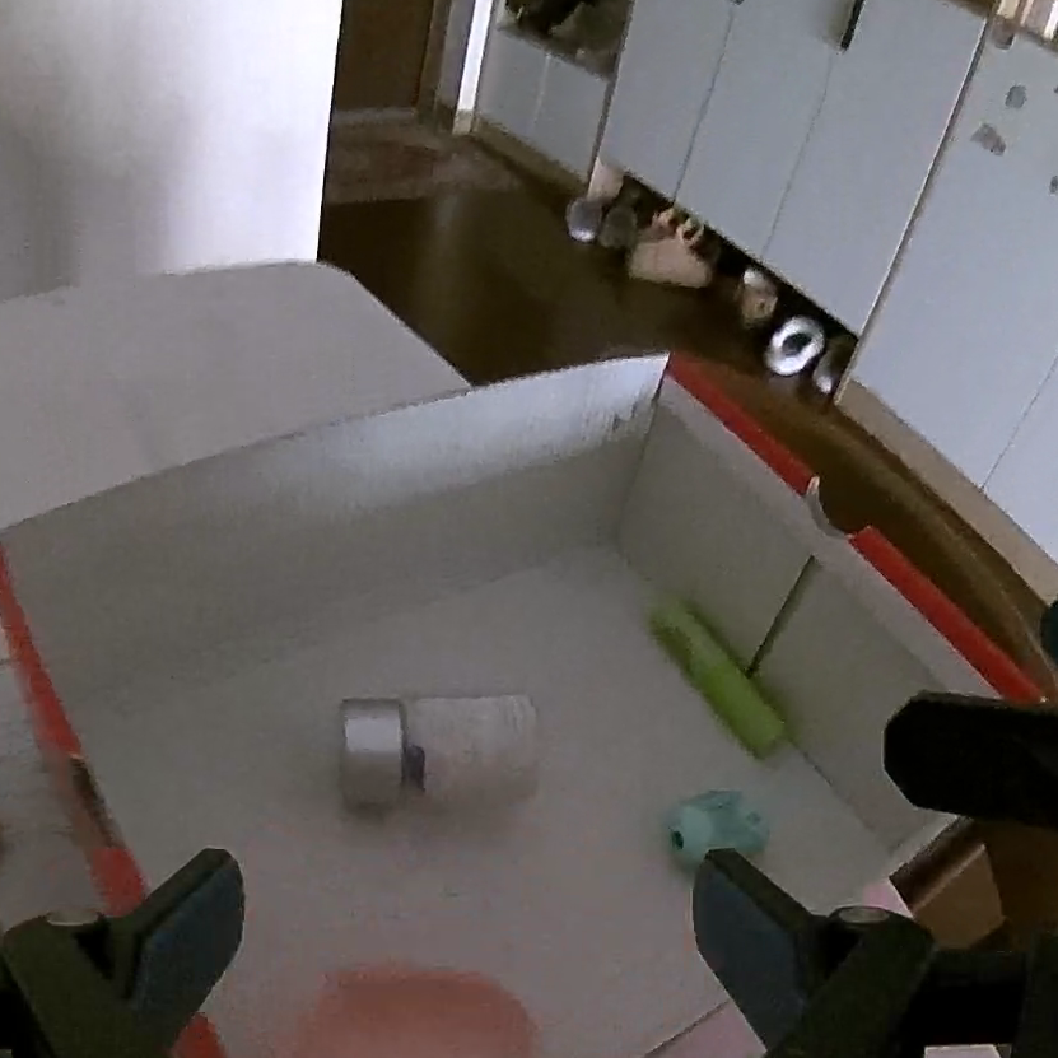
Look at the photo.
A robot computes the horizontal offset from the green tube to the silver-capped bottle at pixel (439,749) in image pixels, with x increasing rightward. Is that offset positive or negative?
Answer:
Negative
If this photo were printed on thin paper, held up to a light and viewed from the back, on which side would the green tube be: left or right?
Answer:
Left
